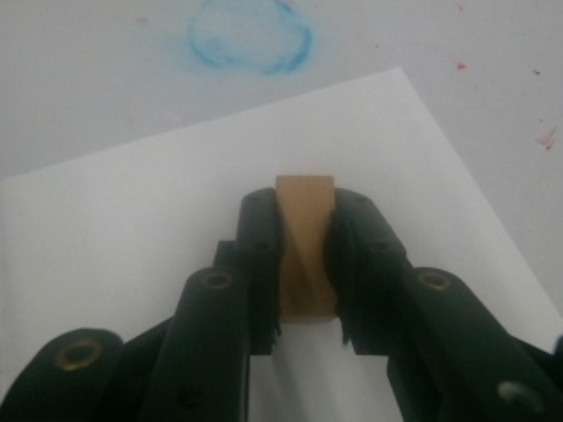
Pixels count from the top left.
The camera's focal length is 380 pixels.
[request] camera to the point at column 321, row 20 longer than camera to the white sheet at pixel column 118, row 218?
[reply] Yes.
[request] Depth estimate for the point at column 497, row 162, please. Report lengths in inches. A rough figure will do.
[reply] Approximately 5 in.
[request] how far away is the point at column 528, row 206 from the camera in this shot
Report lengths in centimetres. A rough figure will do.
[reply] Its depth is about 13 cm.
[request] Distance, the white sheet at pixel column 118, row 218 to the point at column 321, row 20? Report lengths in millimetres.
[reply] The distance is about 112 mm.
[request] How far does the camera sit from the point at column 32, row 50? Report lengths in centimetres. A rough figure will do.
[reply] The point at column 32, row 50 sits about 14 cm away.
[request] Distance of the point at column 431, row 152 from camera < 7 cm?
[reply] No.
